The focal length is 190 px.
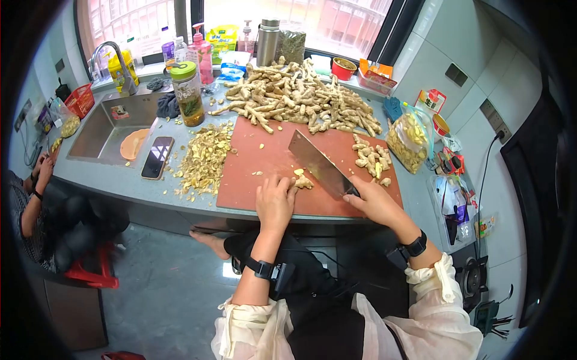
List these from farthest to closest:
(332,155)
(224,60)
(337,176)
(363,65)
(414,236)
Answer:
1. (363,65)
2. (224,60)
3. (332,155)
4. (337,176)
5. (414,236)

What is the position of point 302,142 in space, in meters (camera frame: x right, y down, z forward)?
(0.029, -0.076, 0.410)

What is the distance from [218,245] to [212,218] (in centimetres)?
12.9

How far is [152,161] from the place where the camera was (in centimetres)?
43.2

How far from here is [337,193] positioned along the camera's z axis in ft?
1.405

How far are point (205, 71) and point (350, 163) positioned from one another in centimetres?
65.0

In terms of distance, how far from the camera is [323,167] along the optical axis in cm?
41.8

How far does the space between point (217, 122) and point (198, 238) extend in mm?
574

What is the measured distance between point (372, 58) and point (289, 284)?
1039 mm

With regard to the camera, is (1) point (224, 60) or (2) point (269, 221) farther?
(1) point (224, 60)

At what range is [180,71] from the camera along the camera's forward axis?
1.159ft

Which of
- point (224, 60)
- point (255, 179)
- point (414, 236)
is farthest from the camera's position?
point (224, 60)

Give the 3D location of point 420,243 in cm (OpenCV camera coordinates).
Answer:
(26.2, 13.5, 28.2)

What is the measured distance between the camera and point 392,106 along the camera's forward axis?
2.522 ft

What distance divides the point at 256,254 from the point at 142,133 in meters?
0.787

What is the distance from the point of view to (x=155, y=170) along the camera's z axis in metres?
0.421

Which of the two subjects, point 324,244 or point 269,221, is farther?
point 324,244

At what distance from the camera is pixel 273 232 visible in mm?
370

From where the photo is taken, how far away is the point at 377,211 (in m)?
0.316

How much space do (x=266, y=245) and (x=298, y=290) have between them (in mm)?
235

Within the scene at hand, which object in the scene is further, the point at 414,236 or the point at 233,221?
the point at 233,221

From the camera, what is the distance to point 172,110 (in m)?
0.507

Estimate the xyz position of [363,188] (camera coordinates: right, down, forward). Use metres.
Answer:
(0.146, 0.024, 0.342)
